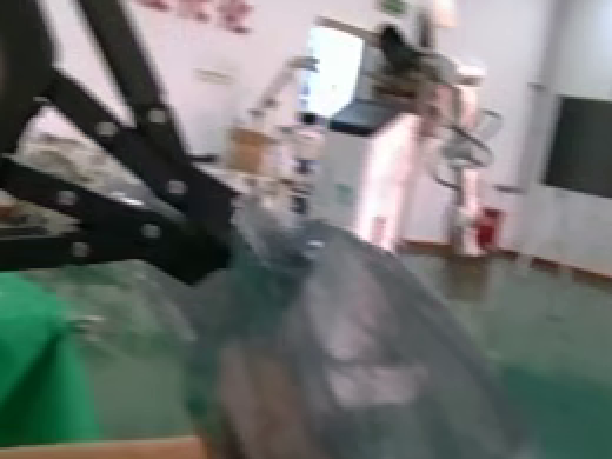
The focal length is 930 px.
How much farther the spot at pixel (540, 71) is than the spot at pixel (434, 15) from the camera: 5.5 metres.
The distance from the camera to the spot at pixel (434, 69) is 3.4 metres.
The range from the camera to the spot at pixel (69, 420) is 1.4 metres.
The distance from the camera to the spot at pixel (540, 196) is 8.5 metres.
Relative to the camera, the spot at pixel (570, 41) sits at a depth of 8.4 metres.
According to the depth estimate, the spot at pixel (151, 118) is 0.3 metres from the camera.
